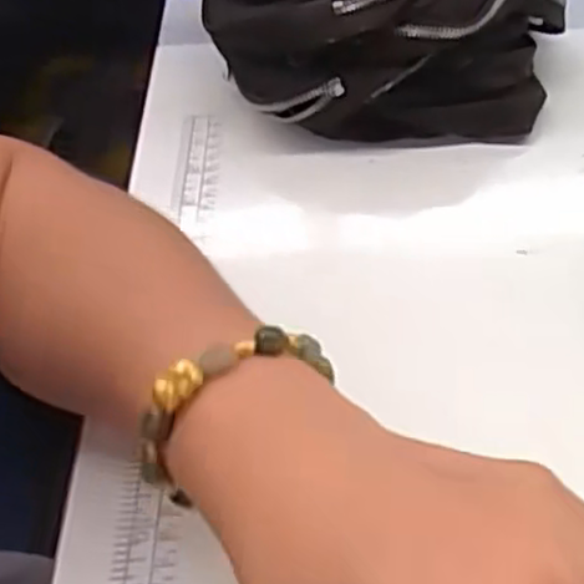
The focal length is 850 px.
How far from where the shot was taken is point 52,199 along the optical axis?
0.355 m

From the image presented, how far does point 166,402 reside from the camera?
269mm

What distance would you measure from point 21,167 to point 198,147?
0.447 feet

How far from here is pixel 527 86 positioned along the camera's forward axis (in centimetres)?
47.6

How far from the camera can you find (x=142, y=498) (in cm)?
35.2

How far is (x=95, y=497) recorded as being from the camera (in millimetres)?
358

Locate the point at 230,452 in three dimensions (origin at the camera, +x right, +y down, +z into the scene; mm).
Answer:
(-16, 45, 256)

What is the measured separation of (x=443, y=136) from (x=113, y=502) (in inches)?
10.12

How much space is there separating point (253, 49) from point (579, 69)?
0.708 feet

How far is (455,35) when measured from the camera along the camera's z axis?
17.14 inches

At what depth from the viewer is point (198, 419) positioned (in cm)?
26.5

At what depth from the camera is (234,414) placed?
0.863ft

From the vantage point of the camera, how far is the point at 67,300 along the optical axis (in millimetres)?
329

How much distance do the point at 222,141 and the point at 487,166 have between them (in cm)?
15.1

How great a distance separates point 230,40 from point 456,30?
0.129m

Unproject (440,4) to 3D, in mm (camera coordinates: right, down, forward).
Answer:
(78, -153, 431)

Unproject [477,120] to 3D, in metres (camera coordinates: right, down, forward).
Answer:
(0.105, -0.098, 0.465)
